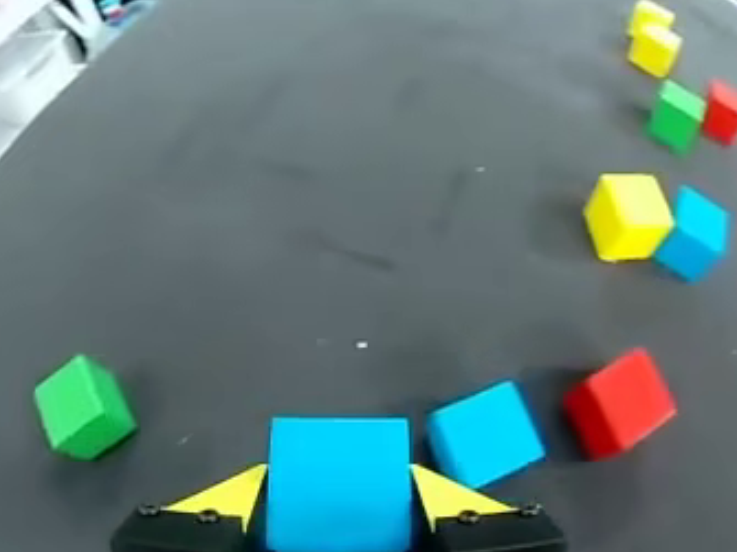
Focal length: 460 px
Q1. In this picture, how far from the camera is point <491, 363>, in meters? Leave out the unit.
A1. 0.188

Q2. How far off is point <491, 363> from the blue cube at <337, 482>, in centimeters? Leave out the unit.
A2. 11.2

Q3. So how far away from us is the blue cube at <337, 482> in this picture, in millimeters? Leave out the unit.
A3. 93

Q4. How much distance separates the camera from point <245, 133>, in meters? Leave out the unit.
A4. 0.265

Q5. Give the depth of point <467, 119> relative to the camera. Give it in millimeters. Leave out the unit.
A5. 261

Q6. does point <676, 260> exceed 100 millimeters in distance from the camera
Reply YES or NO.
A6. YES

